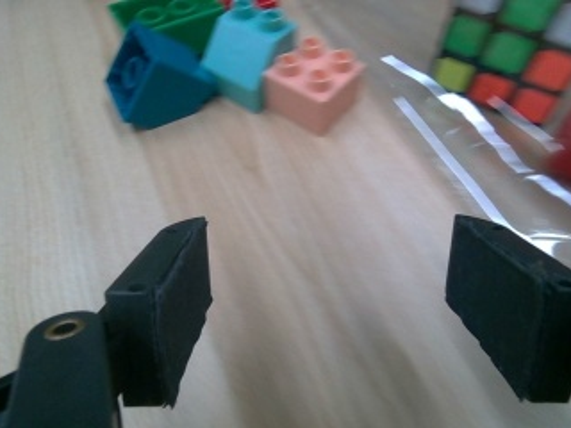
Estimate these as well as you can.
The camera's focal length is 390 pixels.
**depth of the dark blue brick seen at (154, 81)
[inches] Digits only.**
6

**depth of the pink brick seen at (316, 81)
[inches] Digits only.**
6

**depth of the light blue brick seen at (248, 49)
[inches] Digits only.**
7

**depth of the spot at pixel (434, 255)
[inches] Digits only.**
5

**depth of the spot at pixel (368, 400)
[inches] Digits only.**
4

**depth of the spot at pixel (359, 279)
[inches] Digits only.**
5

